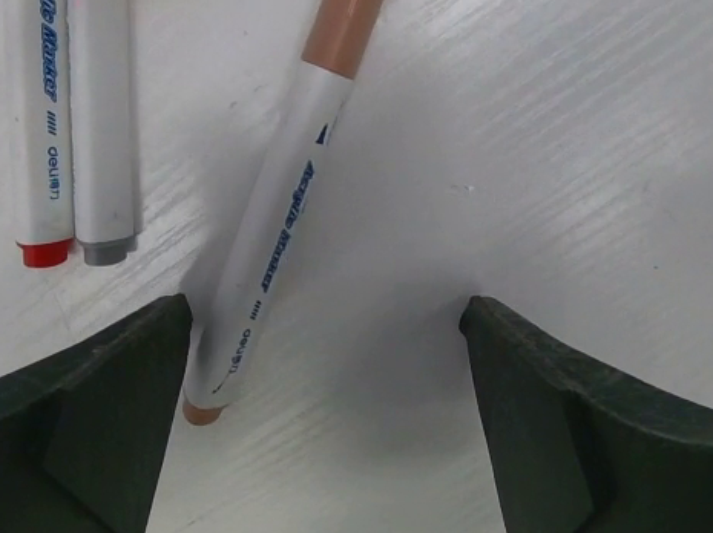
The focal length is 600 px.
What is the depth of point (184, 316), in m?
0.15
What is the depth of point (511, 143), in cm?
13.9
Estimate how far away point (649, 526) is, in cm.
6.2
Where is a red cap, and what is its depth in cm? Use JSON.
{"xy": [48, 255], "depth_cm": 14.2}
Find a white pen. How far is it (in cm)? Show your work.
Pixel: (270, 228)
Edges: (262, 166), (311, 184)
Size in the image = √((311 − 262)² + (184 − 166)²) = 52 px
Actual size ≈ 1.2 cm
Distance from the camera = focal length × actual size / size in the image = 600 × 1.2 / 52 = 13.8 cm
